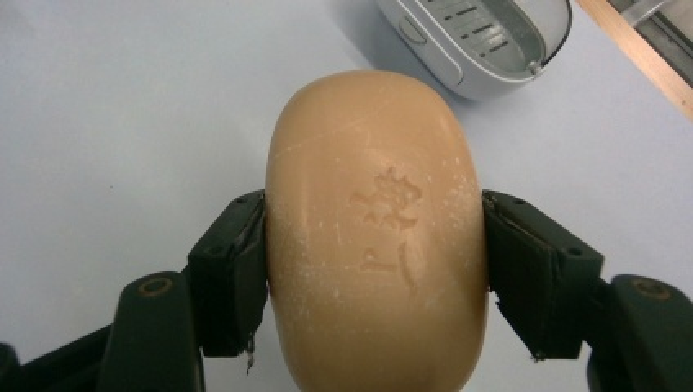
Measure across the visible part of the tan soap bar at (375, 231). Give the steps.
Physical size ≈ 5.2 cm
Edge pixels: (267, 231), (482, 231)
Apparent size = 482 − 267 = 215 px
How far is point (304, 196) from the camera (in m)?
0.081
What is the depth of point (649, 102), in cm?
28.2
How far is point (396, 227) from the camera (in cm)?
7.7
